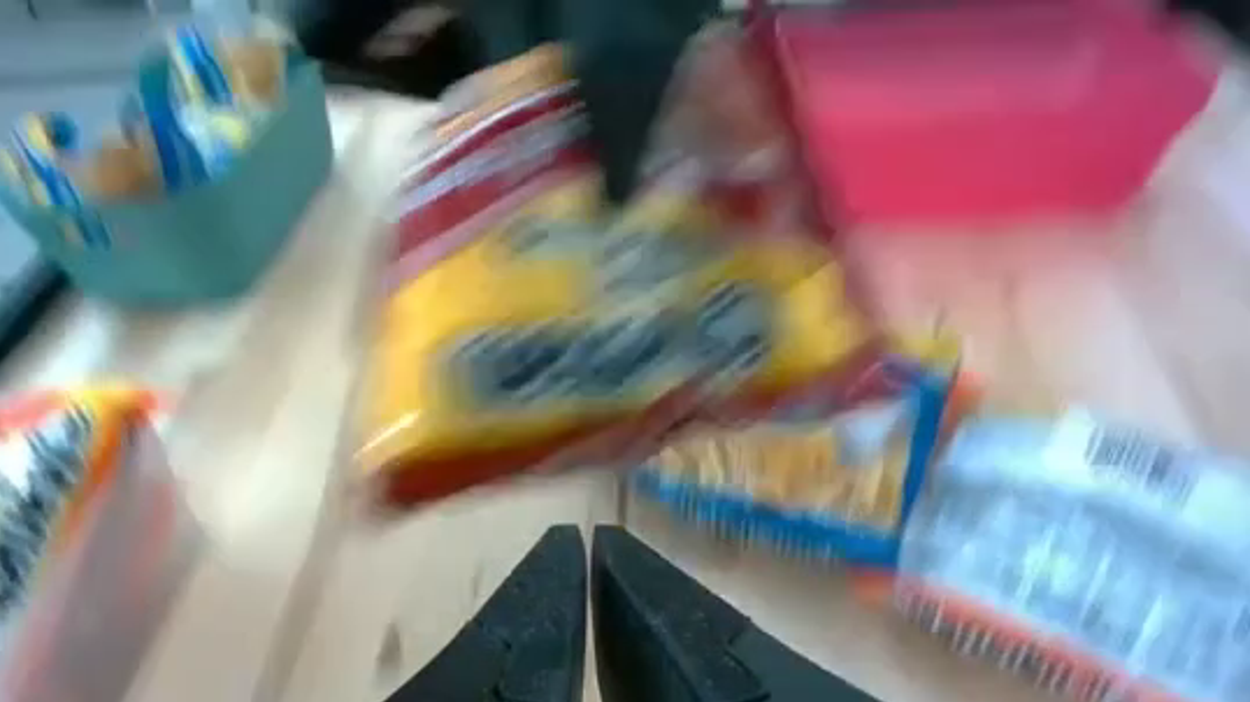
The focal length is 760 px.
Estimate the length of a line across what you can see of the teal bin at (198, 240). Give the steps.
Physical size ≈ 18.6 cm
Opposite edges: (60, 266), (330, 146)
Size in pixels = √((330 - 60)² + (266 - 146)²) = 295 px
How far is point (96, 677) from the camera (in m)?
0.273
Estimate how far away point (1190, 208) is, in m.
0.379
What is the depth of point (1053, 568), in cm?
22.8
